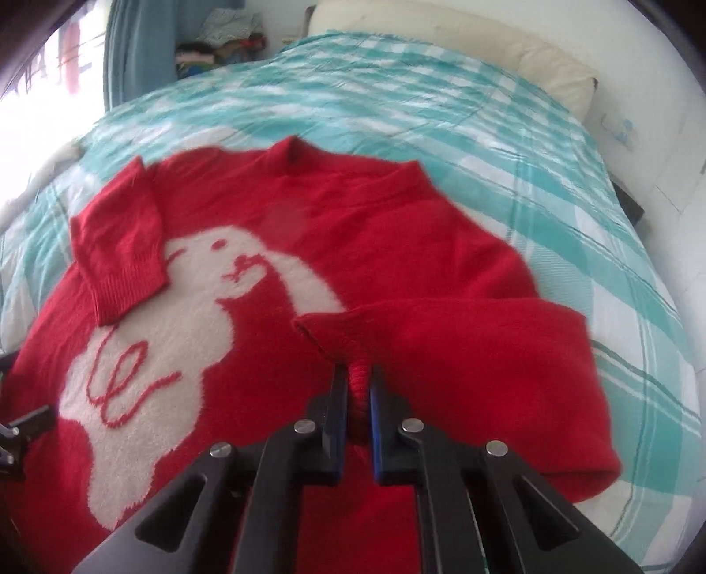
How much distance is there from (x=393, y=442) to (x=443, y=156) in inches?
13.10

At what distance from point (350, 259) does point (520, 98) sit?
1203 mm

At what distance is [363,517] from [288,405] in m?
0.063

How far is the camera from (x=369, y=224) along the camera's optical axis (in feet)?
0.606

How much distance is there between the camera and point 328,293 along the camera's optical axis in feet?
0.510

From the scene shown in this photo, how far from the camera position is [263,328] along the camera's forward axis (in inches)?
5.48

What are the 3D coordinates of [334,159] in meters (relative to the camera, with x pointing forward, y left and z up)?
(0.234, 0.021, 0.138)

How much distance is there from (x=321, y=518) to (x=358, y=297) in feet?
0.384

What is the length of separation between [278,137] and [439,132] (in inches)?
10.49

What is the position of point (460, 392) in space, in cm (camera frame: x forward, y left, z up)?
(11.6, -4.8, -4.1)

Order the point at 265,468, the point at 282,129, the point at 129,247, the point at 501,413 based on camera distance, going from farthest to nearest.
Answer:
the point at 282,129
the point at 129,247
the point at 501,413
the point at 265,468

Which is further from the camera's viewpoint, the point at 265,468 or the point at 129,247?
the point at 129,247

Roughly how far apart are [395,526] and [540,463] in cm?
7.5

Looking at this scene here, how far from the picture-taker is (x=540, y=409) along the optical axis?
4.08 inches

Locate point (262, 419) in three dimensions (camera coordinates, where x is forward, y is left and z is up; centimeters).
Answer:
(11.3, 4.4, -5.3)

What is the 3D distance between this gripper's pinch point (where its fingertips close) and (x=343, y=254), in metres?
0.080

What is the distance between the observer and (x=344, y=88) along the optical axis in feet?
1.835

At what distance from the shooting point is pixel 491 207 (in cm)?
23.2

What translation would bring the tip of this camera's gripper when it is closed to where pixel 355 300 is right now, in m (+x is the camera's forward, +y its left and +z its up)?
(0.025, 0.002, 0.039)

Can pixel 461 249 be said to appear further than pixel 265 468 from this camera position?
Yes

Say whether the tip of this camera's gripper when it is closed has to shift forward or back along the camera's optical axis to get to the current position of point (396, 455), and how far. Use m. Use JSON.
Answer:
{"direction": "back", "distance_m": 0.061}

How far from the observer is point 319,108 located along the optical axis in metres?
0.376

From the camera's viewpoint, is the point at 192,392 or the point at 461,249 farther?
the point at 461,249

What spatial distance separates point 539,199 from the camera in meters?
0.271

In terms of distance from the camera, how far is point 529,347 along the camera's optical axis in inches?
4.67

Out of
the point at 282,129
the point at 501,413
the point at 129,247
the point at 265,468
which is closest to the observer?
the point at 265,468

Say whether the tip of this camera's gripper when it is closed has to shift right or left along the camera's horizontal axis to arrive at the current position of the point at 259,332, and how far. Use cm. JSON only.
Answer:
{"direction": "left", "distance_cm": 5.3}
